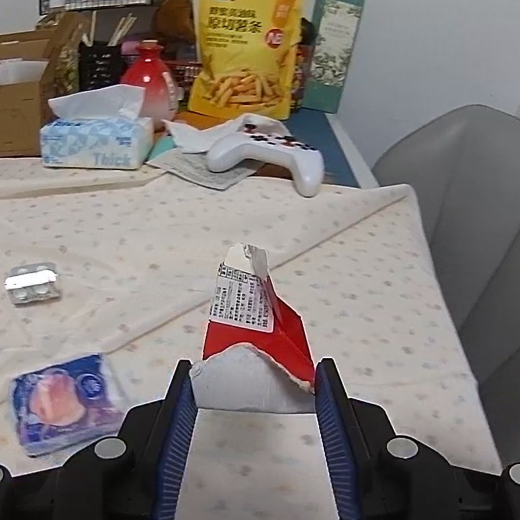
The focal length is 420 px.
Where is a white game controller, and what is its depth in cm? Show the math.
Position in the image: (289, 152)
Edge pixels: (214, 143), (323, 173)
Span in the image = sqrt((323 - 214)^2 + (173 - 143)^2) = 113 px
Physical span ≈ 14.8 cm
Depth = focal length * physical span / span in the image = 420 * 14.8 / 113 = 55.0 cm
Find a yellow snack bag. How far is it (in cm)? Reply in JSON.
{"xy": [247, 13], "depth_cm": 63.1}
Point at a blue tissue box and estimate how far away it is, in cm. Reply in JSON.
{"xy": [105, 143], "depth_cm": 47.9}
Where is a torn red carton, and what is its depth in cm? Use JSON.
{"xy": [255, 365], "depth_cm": 12.1}
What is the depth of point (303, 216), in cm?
42.1
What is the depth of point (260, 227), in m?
0.406
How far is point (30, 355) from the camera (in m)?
0.262
